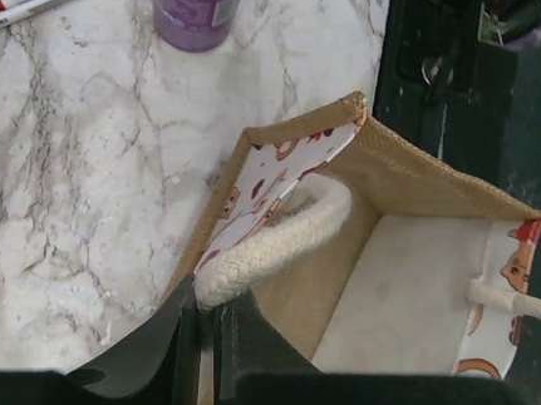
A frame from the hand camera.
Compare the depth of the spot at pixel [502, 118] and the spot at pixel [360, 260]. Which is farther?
the spot at pixel [502, 118]
